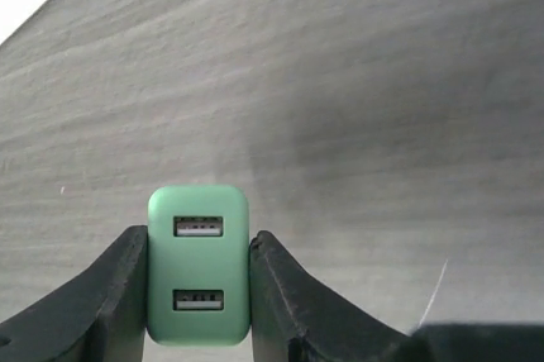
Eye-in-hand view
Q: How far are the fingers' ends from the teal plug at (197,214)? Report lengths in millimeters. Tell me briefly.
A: Looks like 17 mm.
